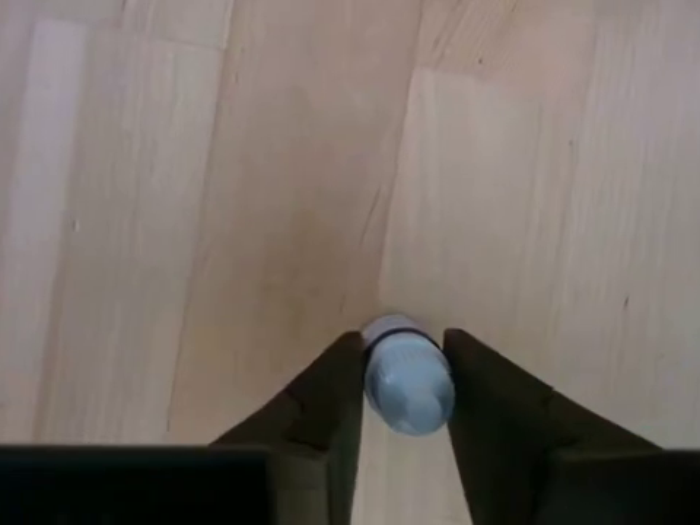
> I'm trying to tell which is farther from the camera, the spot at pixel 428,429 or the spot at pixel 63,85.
The spot at pixel 63,85
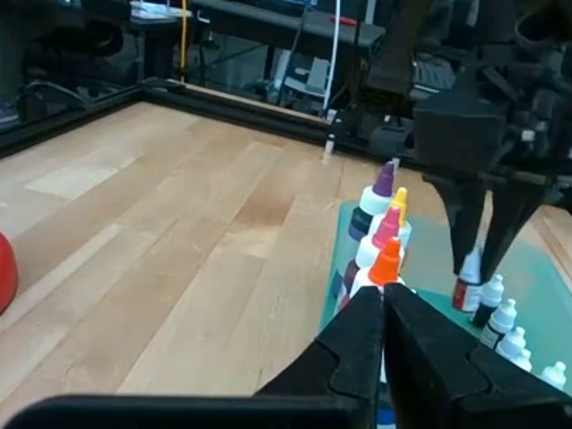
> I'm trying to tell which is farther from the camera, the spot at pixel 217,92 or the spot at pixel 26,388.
The spot at pixel 217,92
